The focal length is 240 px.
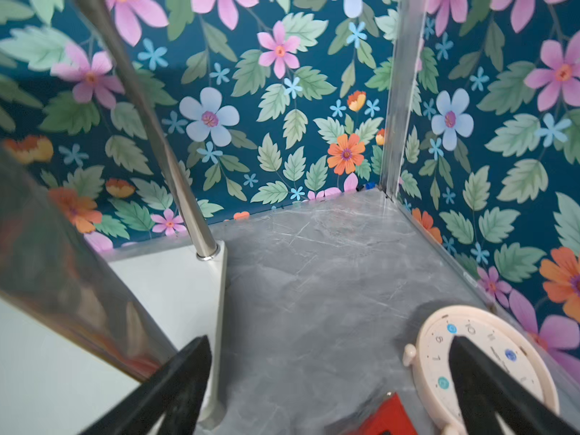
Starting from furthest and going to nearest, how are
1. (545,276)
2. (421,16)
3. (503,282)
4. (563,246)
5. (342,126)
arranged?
(342,126), (421,16), (503,282), (545,276), (563,246)

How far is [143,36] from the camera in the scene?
0.356 meters

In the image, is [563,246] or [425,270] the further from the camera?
[425,270]

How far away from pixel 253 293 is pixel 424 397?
1.004 feet

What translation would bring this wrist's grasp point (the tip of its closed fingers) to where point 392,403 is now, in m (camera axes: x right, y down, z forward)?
(0.081, 0.115, 0.124)

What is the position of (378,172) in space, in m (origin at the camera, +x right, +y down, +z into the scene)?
(0.215, -0.102, 0.555)

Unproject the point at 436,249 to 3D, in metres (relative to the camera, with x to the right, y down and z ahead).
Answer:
(0.240, 0.050, 0.365)

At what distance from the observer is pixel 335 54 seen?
1.315ft

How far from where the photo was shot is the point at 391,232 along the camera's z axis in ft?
1.344

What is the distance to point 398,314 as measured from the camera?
0.302 meters

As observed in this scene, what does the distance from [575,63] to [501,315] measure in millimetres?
301

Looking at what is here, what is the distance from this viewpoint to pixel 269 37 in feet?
1.234

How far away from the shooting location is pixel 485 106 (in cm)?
29.2

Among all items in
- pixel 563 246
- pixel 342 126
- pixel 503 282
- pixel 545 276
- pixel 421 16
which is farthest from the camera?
pixel 342 126

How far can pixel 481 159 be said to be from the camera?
0.319 meters

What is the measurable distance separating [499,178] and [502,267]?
5.04 inches

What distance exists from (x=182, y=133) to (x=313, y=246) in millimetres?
282

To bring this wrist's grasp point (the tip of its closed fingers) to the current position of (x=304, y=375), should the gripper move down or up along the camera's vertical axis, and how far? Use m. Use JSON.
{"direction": "down", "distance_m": 0.116}

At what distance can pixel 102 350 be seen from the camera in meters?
0.160

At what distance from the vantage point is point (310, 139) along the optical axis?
481mm

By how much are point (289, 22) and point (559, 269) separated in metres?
0.484

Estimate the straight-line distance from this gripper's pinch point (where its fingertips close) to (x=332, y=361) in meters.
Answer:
0.215

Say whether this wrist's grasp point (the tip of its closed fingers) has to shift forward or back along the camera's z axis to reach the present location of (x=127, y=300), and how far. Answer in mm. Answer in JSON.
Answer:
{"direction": "forward", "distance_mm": 77}

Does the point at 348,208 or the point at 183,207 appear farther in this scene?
the point at 348,208

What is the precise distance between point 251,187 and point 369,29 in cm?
34.2

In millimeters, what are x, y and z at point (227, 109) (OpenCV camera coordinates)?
(-101, -171, 426)
